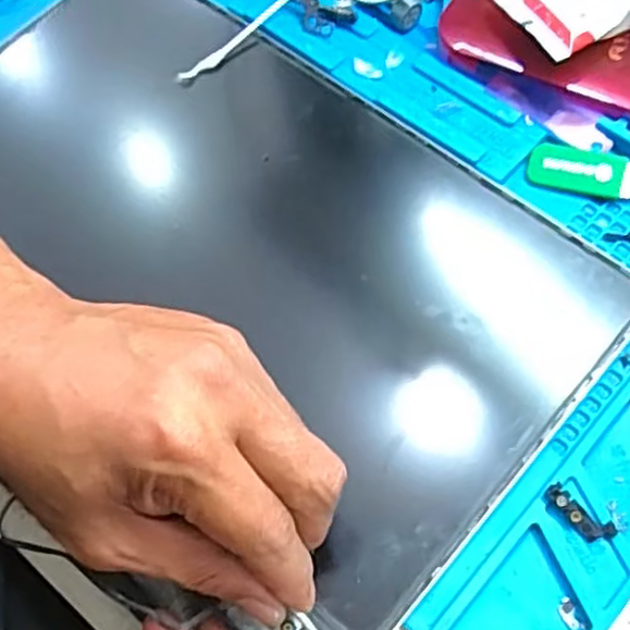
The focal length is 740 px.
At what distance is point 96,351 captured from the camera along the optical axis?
23.7 centimetres

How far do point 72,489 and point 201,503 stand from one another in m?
0.040

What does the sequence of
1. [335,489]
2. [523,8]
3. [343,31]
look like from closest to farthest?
[335,489], [523,8], [343,31]

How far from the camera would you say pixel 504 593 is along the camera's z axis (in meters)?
0.280

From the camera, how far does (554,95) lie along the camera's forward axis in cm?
37.4

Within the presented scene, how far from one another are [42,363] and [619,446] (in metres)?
0.227

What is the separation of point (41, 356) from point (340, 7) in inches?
10.63

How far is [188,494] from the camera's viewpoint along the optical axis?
0.219 m

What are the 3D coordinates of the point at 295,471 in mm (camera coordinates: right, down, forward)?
(-6, 50, 233)

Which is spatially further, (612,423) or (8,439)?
(612,423)

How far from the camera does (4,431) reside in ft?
0.756

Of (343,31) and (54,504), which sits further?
(343,31)

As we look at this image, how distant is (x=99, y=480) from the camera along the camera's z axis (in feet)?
0.727

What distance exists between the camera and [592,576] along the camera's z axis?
0.910 ft

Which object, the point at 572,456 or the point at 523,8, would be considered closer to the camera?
the point at 572,456

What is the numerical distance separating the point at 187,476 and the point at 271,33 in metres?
0.283

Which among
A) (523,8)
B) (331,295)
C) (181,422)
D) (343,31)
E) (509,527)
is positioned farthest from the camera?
(331,295)

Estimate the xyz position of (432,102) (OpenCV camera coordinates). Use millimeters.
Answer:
(60, -107, 387)

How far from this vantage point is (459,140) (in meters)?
0.372

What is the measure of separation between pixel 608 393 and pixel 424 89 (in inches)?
7.17

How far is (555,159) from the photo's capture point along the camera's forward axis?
14.41 inches

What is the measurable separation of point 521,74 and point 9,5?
0.301 meters

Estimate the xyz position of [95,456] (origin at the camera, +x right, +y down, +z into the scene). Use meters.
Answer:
(-0.065, 0.042, 0.219)
